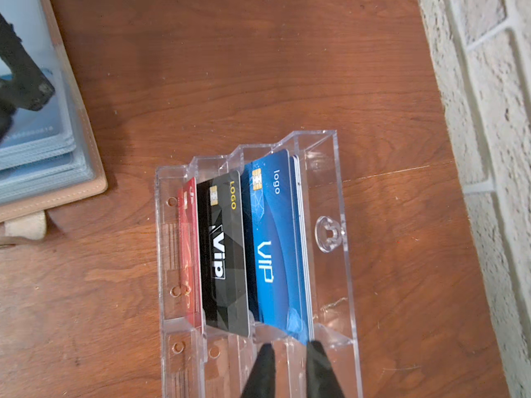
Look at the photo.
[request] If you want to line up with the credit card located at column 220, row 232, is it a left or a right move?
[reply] left
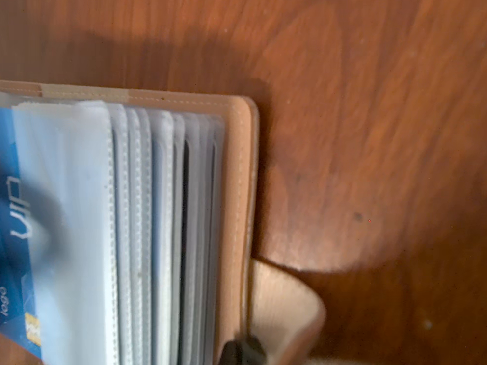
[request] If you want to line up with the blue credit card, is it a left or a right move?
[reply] left
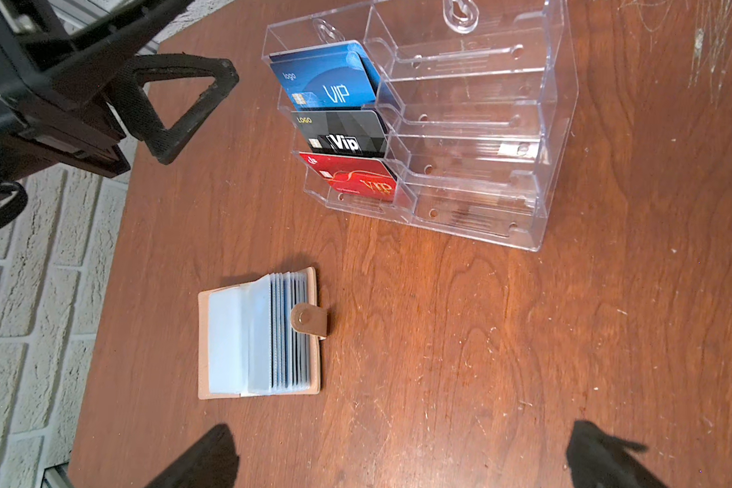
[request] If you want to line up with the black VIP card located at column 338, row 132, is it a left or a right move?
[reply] left
